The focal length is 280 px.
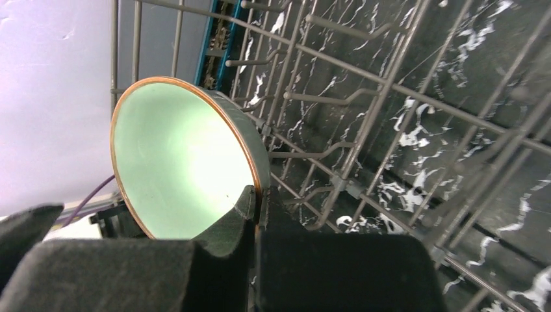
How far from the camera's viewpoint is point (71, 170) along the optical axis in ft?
2.265

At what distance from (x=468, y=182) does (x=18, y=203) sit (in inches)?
34.75

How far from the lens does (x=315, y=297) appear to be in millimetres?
29

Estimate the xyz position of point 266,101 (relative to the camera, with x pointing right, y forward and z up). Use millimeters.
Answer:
(-12, 351, 72)

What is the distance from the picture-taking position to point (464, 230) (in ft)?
0.714

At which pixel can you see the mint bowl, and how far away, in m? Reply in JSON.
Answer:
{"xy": [182, 153], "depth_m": 0.204}

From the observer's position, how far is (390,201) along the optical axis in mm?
257

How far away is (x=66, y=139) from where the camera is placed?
0.638m

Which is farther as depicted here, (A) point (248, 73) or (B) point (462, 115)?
(A) point (248, 73)

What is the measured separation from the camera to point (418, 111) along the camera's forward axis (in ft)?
0.749

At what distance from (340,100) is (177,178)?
164 mm

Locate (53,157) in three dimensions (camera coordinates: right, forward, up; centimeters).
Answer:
(-51.4, 64.3, 0.3)

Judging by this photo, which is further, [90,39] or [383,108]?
[90,39]

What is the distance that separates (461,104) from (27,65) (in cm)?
68.0

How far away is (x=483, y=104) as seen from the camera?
0.646 ft

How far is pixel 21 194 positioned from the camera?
65.1cm

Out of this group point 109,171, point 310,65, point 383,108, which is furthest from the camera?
point 109,171

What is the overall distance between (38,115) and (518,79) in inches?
29.74
